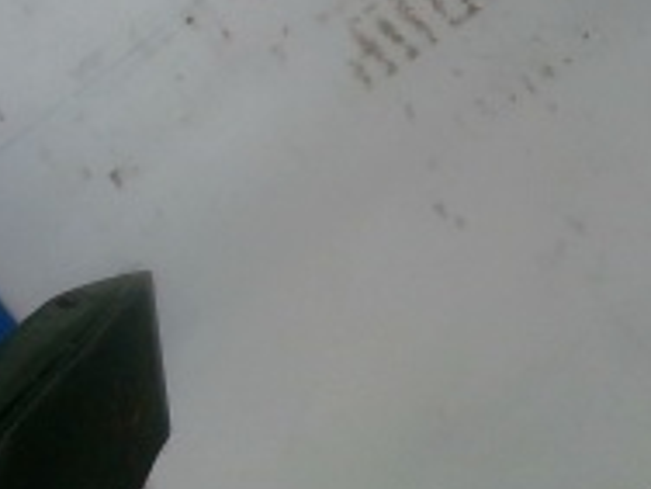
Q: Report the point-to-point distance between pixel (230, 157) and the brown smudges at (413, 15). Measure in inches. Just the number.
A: 4.0
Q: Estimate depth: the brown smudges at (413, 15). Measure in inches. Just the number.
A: 13.0
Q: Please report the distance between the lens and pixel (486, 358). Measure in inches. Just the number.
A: 12.9
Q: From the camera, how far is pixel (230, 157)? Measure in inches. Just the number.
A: 13.3
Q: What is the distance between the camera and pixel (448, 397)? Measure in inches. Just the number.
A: 13.0
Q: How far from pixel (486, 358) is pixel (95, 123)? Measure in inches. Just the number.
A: 7.9
